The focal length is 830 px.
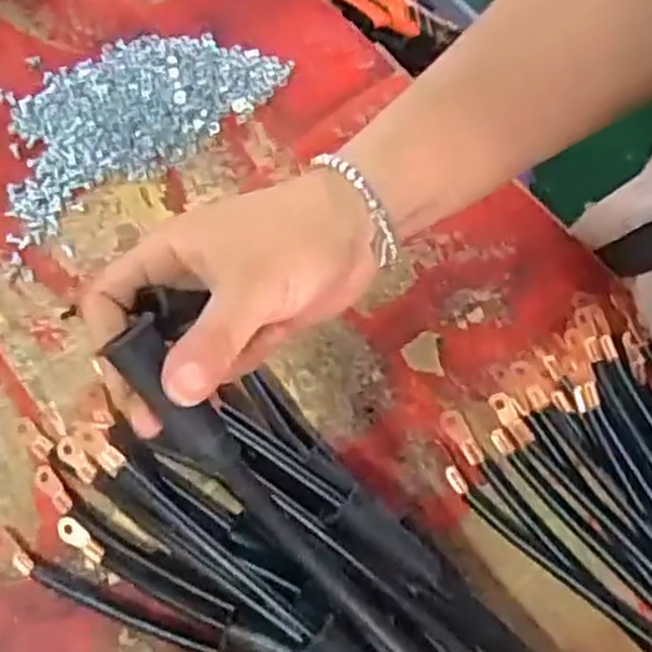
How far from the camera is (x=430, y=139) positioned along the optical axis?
1.123 ft

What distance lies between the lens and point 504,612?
0.486m

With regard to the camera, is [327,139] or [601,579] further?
[327,139]

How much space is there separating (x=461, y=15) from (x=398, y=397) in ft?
2.078

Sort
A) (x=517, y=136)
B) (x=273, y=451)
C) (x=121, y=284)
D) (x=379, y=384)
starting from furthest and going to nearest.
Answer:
(x=379, y=384), (x=273, y=451), (x=517, y=136), (x=121, y=284)

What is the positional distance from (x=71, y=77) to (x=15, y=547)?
35.6 centimetres

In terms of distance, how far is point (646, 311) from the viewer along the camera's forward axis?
507 millimetres

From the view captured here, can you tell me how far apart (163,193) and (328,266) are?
319mm

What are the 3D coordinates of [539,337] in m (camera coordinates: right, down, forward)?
(0.138, 0.006, 0.560)

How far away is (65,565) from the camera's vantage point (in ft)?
1.598

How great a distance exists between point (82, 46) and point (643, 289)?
457mm

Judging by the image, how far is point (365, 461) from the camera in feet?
1.723

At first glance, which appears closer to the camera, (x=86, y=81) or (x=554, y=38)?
(x=554, y=38)

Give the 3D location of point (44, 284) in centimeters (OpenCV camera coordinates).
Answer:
(-19.6, -2.9, 56.4)

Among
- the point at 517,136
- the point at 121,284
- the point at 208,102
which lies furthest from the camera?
the point at 208,102

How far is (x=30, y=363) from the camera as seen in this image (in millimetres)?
544

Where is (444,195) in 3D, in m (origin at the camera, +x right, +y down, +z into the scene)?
(0.049, -0.056, 0.354)

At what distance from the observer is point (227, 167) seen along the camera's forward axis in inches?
24.19

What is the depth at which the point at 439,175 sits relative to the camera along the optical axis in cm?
34.9

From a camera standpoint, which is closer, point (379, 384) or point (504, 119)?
point (504, 119)

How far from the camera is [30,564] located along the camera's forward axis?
1.580 feet

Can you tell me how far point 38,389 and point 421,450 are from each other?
250 mm

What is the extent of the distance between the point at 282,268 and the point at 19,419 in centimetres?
29.0
